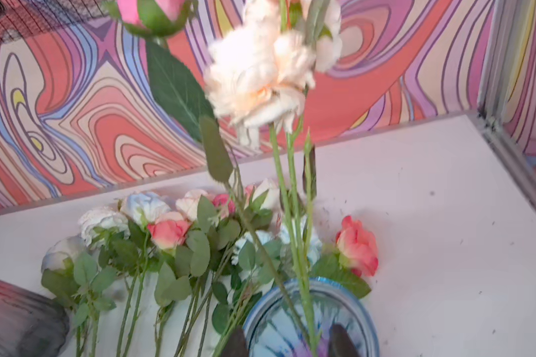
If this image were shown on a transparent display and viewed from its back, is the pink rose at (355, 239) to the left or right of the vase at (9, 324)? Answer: left
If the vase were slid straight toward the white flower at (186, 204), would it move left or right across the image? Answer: right
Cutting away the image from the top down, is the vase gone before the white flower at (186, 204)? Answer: no
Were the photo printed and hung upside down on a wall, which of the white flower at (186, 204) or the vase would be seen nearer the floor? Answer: the white flower
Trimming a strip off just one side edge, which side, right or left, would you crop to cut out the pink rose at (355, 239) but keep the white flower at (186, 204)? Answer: right
